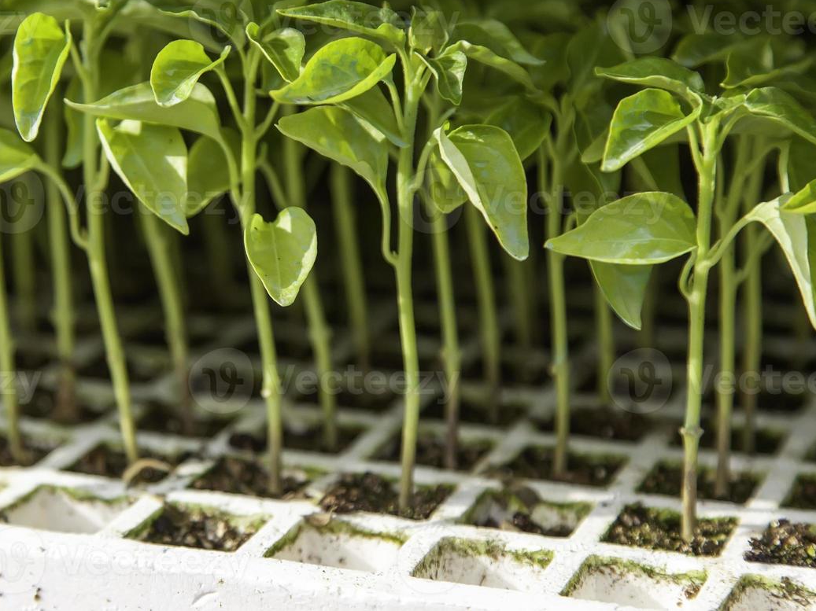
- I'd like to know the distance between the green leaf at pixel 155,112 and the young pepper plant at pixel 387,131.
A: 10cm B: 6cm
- B: 6cm
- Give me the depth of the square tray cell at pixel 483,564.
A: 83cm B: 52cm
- B: 52cm
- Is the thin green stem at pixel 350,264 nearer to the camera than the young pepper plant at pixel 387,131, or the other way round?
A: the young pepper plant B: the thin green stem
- A: the young pepper plant
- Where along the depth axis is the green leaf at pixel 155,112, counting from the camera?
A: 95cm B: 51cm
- B: 51cm
